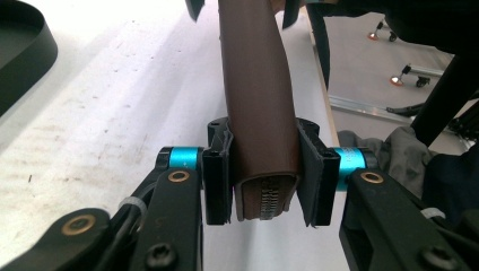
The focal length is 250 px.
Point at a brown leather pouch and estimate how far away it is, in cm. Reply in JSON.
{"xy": [264, 148], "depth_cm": 9.4}
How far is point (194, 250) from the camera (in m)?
0.048
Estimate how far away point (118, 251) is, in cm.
5.7
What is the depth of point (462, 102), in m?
0.380
